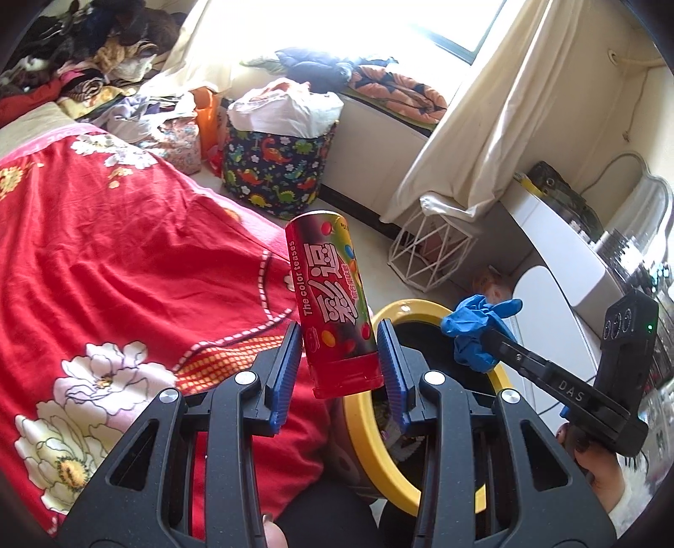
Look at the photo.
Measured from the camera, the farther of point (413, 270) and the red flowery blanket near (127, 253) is point (413, 270).
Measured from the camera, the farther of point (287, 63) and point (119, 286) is point (287, 63).
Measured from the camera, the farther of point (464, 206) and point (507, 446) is point (464, 206).
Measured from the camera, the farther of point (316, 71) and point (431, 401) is point (316, 71).
